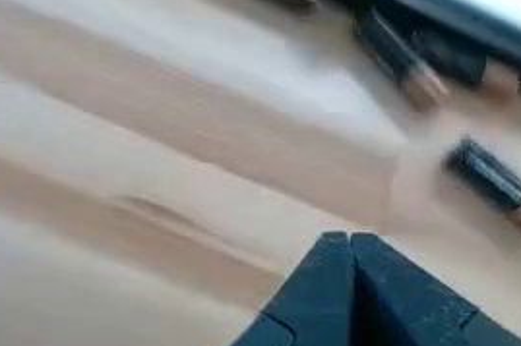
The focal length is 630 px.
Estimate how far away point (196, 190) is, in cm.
21.0
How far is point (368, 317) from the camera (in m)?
0.084
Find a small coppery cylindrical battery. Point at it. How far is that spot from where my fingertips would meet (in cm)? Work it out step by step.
Where the fingertips would meet: pixel (357, 258), depth ≈ 10.9 cm
Small coppery cylindrical battery: pixel (376, 35), depth ≈ 26.0 cm
Forward = object depth - fingertip depth = 26.0 - 10.9 = 15.1 cm
Right of the fingertips ≈ 2.3 cm
Down from the fingertips ≈ -6.6 cm
Distance = sqrt(forward^2 + right^2 + down^2) = sqrt(15.1^2 + 2.3^2 + (-6.6)^2) = 16.6 cm
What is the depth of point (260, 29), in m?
0.253
